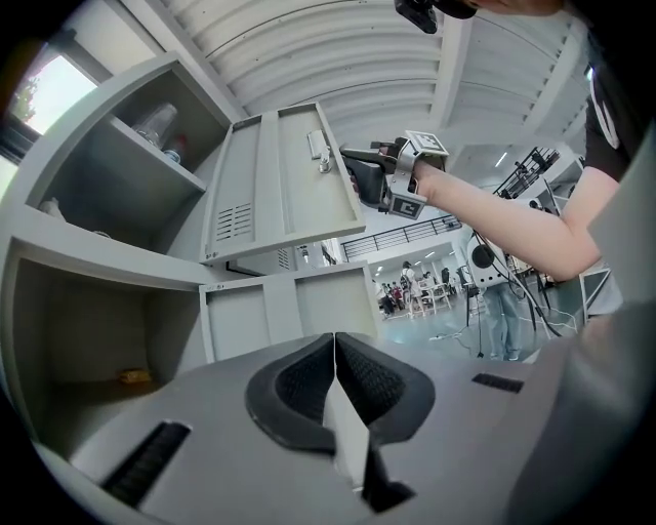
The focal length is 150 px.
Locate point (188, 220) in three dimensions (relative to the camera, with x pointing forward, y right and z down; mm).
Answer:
(273, -322, -88)

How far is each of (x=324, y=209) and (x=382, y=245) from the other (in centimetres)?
632.1

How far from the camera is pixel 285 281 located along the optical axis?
0.688 ft

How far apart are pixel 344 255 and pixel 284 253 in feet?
18.86

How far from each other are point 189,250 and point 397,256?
643.9 cm

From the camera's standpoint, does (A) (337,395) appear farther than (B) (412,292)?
No

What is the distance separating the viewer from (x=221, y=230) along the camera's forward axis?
0.773 feet

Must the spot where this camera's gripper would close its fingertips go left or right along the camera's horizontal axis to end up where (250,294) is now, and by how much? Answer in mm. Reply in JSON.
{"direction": "left", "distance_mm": 122}

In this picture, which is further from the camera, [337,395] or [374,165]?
[374,165]

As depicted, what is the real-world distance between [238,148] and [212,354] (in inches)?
17.41

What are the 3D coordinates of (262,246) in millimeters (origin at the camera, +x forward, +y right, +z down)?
(220, -100, -20)

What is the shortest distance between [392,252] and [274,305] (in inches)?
250.97

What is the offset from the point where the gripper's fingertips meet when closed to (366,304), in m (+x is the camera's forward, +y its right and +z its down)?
(0.115, 0.047, 0.014)

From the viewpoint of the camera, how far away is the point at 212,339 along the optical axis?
0.18 metres

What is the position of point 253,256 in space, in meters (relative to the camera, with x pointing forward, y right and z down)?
(0.312, -0.163, -0.006)

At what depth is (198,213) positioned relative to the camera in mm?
271

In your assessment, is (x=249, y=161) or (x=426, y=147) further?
(x=249, y=161)

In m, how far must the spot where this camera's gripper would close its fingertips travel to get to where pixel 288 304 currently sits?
0.11

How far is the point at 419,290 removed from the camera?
4419 millimetres

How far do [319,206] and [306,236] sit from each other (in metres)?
0.06

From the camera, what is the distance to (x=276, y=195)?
0.25 metres

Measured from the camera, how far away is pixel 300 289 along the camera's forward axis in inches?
8.73

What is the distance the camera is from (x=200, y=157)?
357mm

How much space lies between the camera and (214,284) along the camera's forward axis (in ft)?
0.63

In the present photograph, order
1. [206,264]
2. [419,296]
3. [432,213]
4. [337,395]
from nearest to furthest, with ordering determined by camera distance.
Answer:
[337,395] → [206,264] → [419,296] → [432,213]

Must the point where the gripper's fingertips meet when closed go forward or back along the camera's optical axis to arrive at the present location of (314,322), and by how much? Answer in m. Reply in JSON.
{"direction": "forward", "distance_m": 0.101}

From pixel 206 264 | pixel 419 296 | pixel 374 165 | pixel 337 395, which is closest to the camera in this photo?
pixel 337 395
